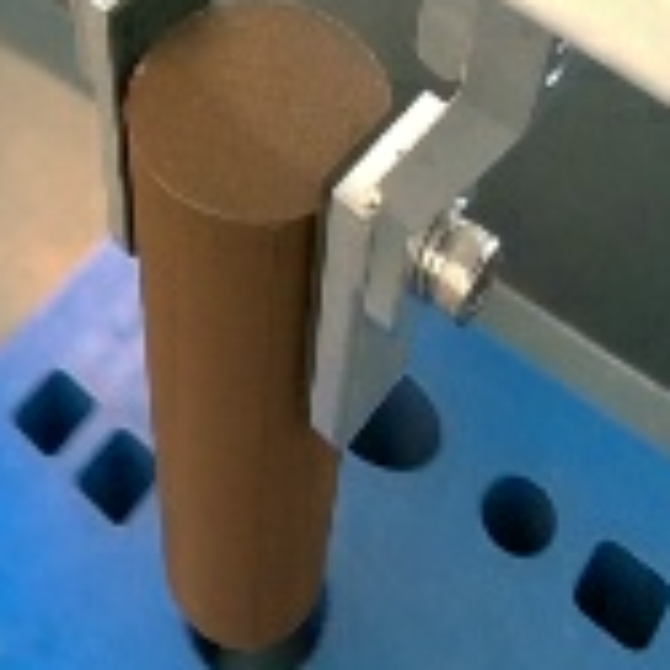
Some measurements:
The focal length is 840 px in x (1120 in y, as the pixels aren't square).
1. How much more depth does the surface at (297, 40) have than the surface at (452, 190) (m)?
0.025 meters
2. Distance from camera to the surface at (61, 243): does it exceed 0.7 meters?
no
3. In the actual world, the surface at (501, 377) is how far from the surface at (452, 190) (m)?
0.182 meters
4. I'd like the distance from the camera to the surface at (501, 377). Use m.
0.293 meters
